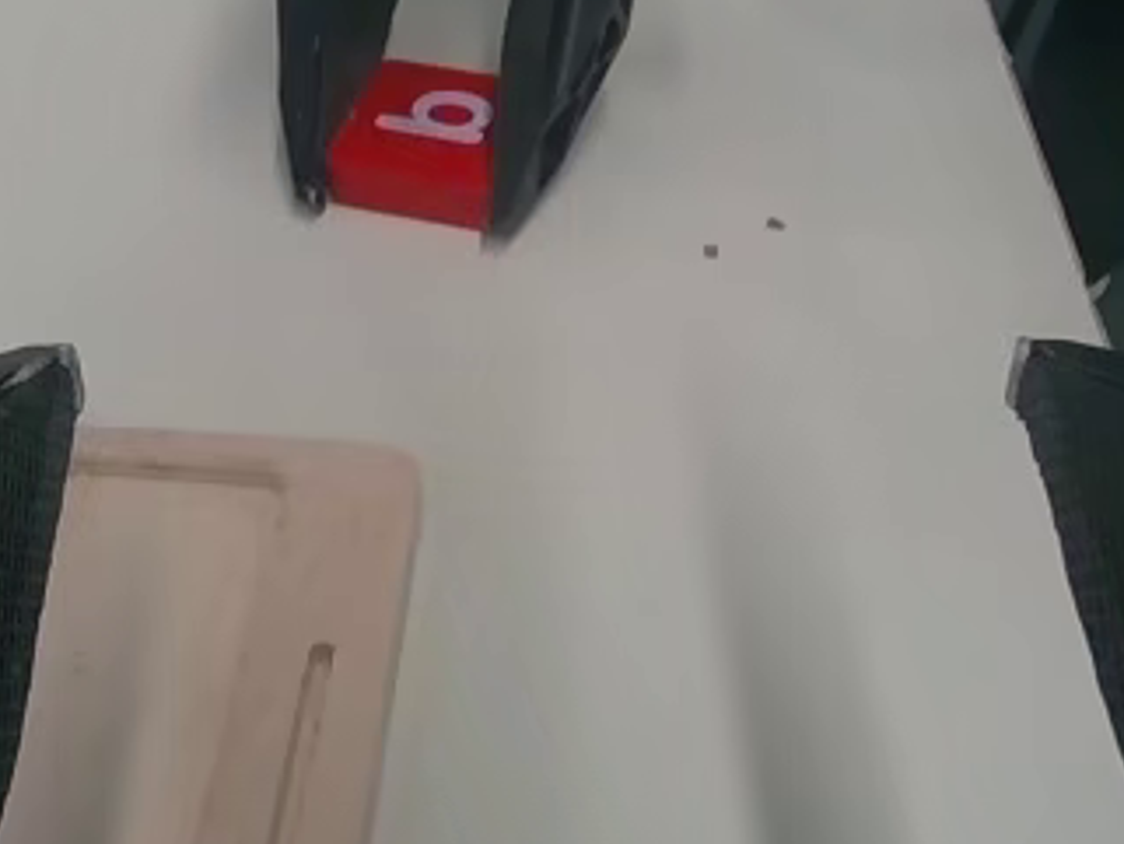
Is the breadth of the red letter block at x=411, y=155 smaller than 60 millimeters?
Yes
